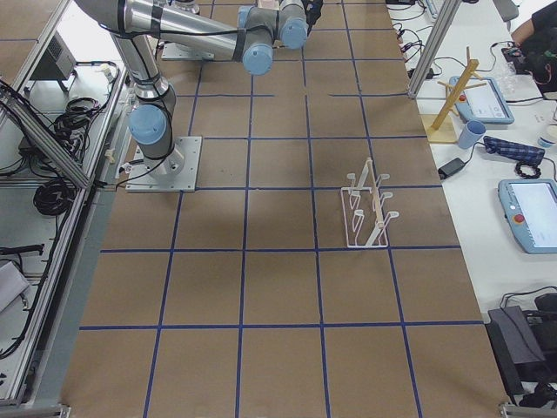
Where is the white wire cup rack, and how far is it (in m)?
(365, 220), 1.111 m
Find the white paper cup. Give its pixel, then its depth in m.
(546, 143), 1.333 m
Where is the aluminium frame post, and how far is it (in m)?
(446, 16), 1.103 m
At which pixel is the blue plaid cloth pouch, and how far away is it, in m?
(506, 150), 1.308 m
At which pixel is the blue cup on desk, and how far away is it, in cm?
(473, 130), 130.5 cm
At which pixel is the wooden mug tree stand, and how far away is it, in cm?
(441, 130), 139.4 cm
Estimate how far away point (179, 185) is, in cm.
117.5
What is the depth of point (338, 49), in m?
1.57
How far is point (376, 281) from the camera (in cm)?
100.7
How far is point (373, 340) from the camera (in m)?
0.92
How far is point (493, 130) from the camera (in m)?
1.42
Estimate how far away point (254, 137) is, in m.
1.30
